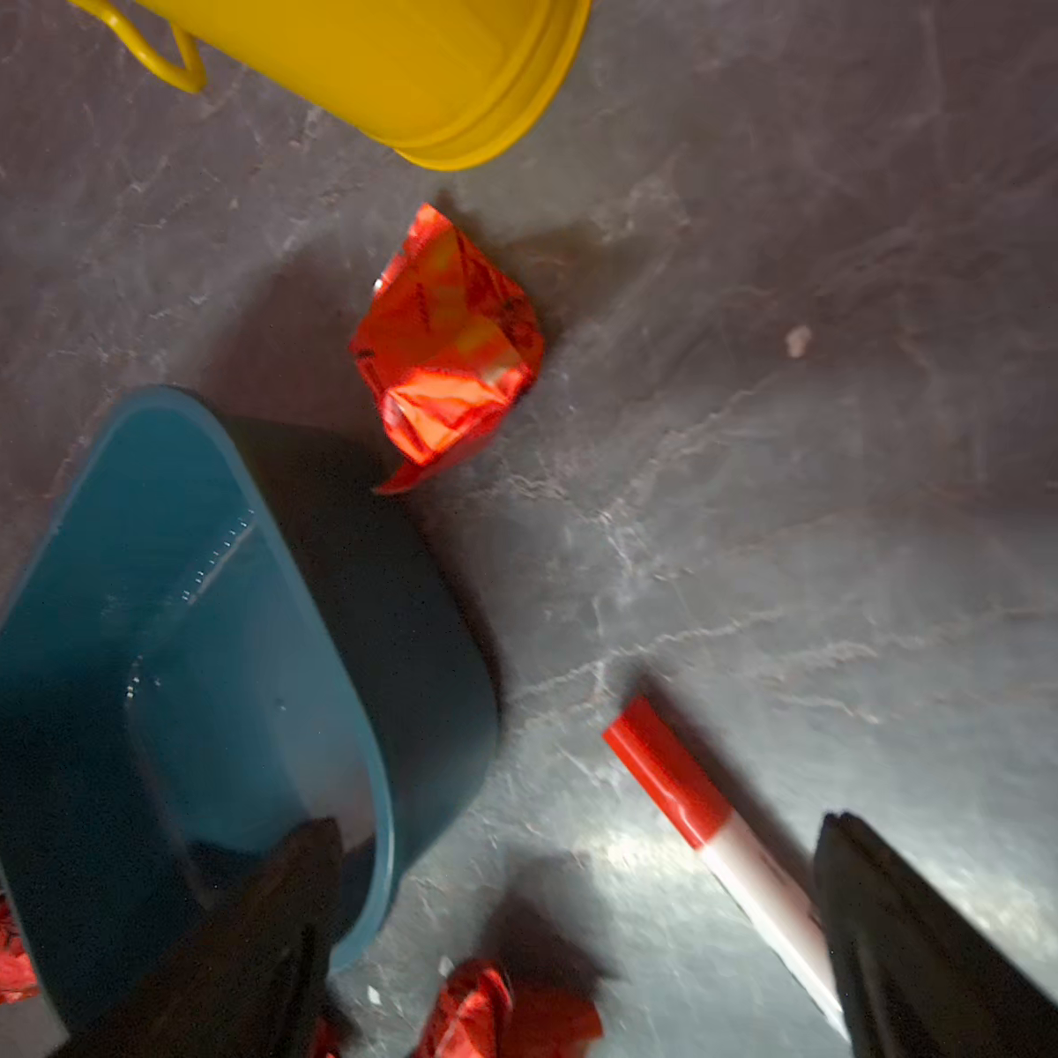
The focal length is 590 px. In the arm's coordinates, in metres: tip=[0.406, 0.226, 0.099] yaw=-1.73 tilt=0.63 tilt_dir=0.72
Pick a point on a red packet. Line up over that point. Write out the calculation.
Red packet: at (448, 343)
Spot straight below the gripper: (720, 690)
Error right in the image ≈ -0.061 m
Error up in the image ≈ 0.088 m
Image right, in the arm's axes = (cos(yaw), sin(yaw)) = (cos(-1.73), sin(-1.73)) = (-0.159, -0.987)
Image up, in the arm's axes = (-sin(yaw), cos(yaw)) = (0.987, -0.159)
Move = error right × image right + error up × image up = -0.061 × (-0.159, -0.987) + 0.088 × (0.987, -0.159) = (0.097, 0.046) m
Target = tip + move = (0.406, 0.226) + (0.097, 0.046) = (0.503, 0.272) m
Distance to move = √(0.097² + 0.046²) = 0.107 m
Lined up before moving (within 0.02 m)? 0.107 ≥ 0.02, so no
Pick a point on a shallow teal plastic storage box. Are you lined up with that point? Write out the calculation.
Shallow teal plastic storage box: at (230, 674)
Spot straight below the gripper: (720, 690)
Error right in the image ≈ -0.221 m
Error up in the image ≈ -0.029 m (measured in the arm's xy plane; from this camera angle, the point appears above the landing spot)
Image right, in the arm's axes = (cos(yaw), sin(yaw)) = (cos(-1.73), sin(-1.73)) = (-0.159, -0.987)
Image up, in the arm's axes = (-sin(yaw), cos(yaw)) = (0.987, -0.159)
Move = error right × image right + error up × image up = -0.221 × (-0.159, -0.987) + (-0.029) × (0.987, -0.159) = (0.007, 0.223) m
Target = tip + move = (0.406, 0.226) + (0.007, 0.223) = (0.413, 0.449) m
Distance to move = √(0.007² + 0.223²) = 0.223 m
Lined up (within 0.02 m)? 0.223 ≥ 0.02, so no
